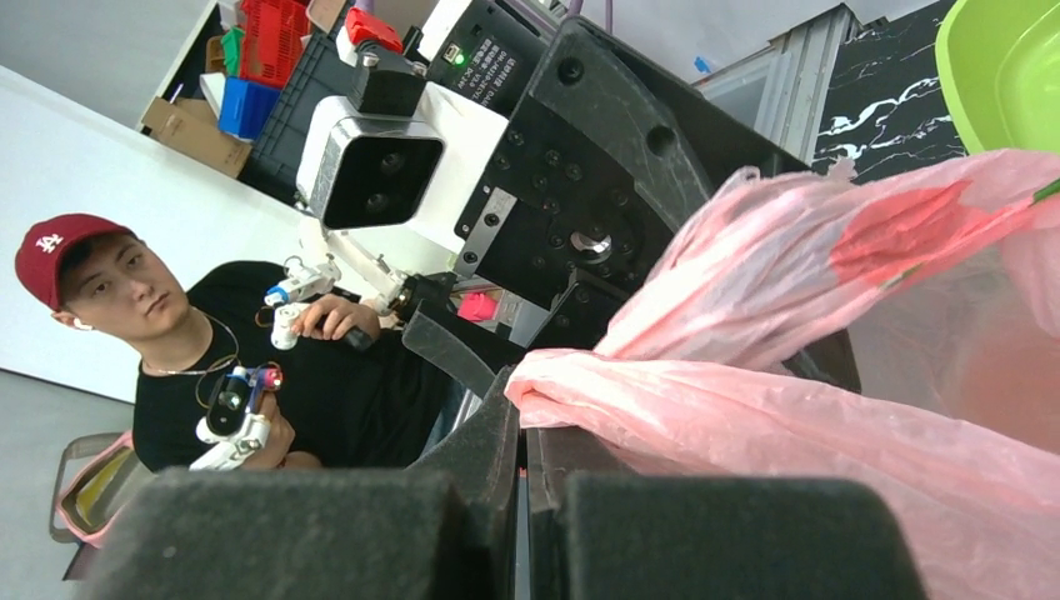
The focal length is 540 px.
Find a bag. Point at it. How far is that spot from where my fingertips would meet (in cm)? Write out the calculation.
Where the fingertips would meet: at (524, 375), depth ≈ 14.9 cm
Bag: at (111, 478), depth ≈ 197.0 cm
Forward = object depth - fingertip depth = 197.0 - 14.9 = 182.1 cm
Right of the fingertips ≈ -154.0 cm
Down from the fingertips ≈ 61.5 cm
Straight-line distance = √(forward² + right² + down²) = √(182.1² + (-154.0)² + 61.5²) = 246.3 cm
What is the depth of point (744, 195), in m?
0.13
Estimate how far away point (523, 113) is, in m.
0.17
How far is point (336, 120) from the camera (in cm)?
17.6
